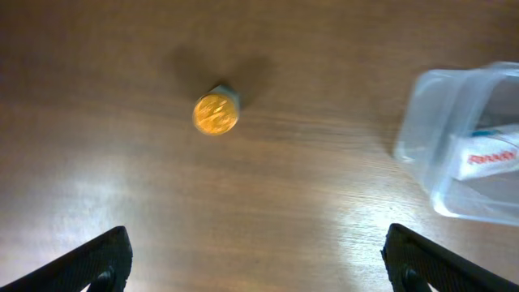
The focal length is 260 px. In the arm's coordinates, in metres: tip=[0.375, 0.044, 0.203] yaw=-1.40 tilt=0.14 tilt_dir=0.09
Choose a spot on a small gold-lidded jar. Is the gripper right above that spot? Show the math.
Small gold-lidded jar: at (216, 108)
Where the gripper would land: (257, 116)
Error right in the image: about -0.037 m
Error up in the image: about 0.019 m
Image right, in the arm's axes = (cos(yaw), sin(yaw)) = (cos(-1.40), sin(-1.40)) = (0.170, -0.985)
Image up, in the arm's axes = (-sin(yaw), cos(yaw)) = (0.985, 0.170)
Move = error right * image right + error up * image up = -0.037 * (0.170, -0.985) + 0.019 * (0.985, 0.170) = (0.012, 0.040) m
New position = tip + move = (0.375, 0.044) + (0.012, 0.040) = (0.387, 0.084) m
Length of the move = sqrt(0.012^2 + 0.040^2) = 0.042 m
Lined up (within 0.02 m)? 0.042 >= 0.02, so no
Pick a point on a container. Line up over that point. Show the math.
Container: at (464, 101)
Where the gripper would land: (257, 116)
Error right in the image: about 0.163 m
Error up in the image: about 0.033 m
Image right, in the arm's axes = (cos(yaw), sin(yaw)) = (cos(-1.40), sin(-1.40)) = (0.170, -0.985)
Image up, in the arm's axes = (-sin(yaw), cos(yaw)) = (0.985, 0.170)
Move = error right * image right + error up * image up = 0.163 * (0.170, -0.985) + 0.033 * (0.985, 0.170) = (0.060, -0.155) m
New position = tip + move = (0.375, 0.044) + (0.060, -0.155) = (0.435, -0.111) m
Length of the move = sqrt(0.060^2 + (-0.155)^2) = 0.166 m
Lined up before moving (within 0.02 m)? 0.166 >= 0.02, so no
